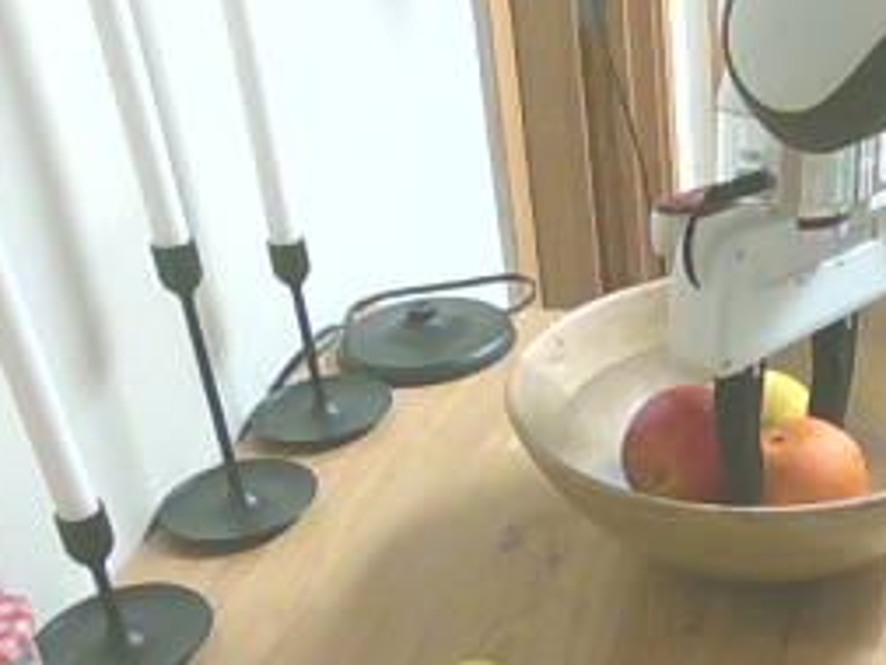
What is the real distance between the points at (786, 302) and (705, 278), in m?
0.066
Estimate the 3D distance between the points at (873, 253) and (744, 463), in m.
0.150
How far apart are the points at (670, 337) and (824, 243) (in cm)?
11.5
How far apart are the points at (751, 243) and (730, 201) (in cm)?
2.4
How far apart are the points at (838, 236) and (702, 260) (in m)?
0.120
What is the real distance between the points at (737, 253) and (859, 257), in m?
0.133
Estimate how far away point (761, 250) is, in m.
0.710
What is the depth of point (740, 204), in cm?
71.2
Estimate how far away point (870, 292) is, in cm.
82.1
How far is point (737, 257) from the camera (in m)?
0.693
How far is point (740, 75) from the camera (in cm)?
60.1
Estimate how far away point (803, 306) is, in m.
0.758
